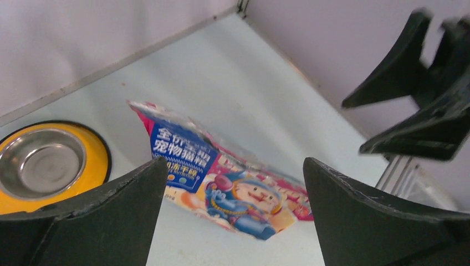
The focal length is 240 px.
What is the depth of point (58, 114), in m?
0.523
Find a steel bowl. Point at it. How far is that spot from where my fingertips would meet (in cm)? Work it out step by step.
Where the fingertips would meet: at (232, 162), depth: about 14.9 cm
Steel bowl: at (43, 159), depth: about 47.5 cm
Ahead = object depth - fingertip depth = 47.5 - 14.9 = 32.6 cm
Right of the fingertips: about -38.7 cm
Down from the fingertips: about 3.4 cm
Total distance = sqrt(ahead^2 + right^2 + down^2) = sqrt(32.6^2 + (-38.7)^2 + 3.4^2) = 50.7 cm
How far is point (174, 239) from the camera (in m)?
0.491
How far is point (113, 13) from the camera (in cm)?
50.4
